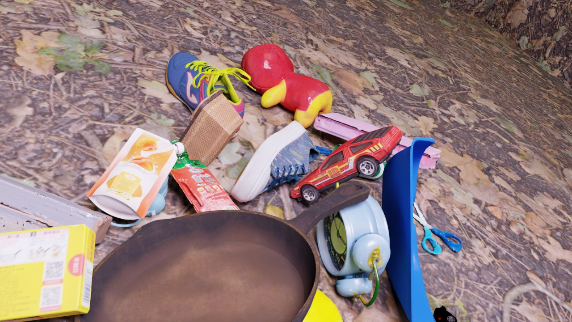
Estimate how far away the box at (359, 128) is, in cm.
77.7
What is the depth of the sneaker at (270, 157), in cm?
65.1
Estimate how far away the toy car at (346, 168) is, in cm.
62.5
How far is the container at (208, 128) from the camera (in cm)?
62.0
